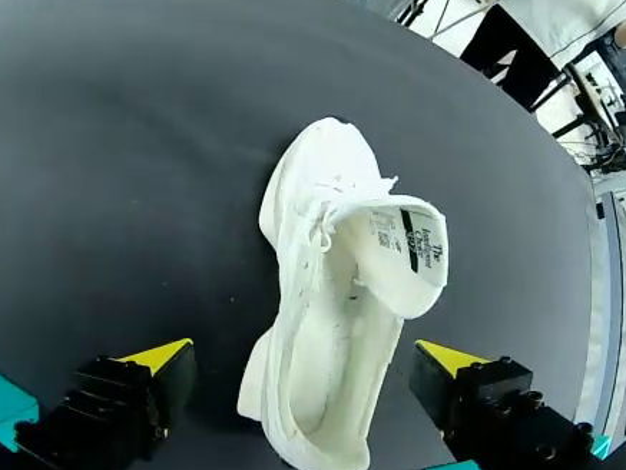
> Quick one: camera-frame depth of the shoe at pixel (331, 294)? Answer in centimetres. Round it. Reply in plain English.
The shoe at pixel (331, 294) sits 24 cm from the camera.
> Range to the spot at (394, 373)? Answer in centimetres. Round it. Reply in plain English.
The z-distance from the camera to the spot at (394, 373) is 28 cm.
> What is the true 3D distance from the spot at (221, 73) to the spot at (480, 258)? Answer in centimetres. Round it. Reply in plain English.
distance from the spot at (221, 73) to the spot at (480, 258) is roughly 38 cm
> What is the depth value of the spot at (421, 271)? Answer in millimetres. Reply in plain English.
The z-distance from the camera to the spot at (421, 271) is 147 mm.
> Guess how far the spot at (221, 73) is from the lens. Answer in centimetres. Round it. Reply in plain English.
The spot at (221, 73) appears at a camera distance of 29 cm.
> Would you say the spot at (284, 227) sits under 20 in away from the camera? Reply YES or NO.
YES.
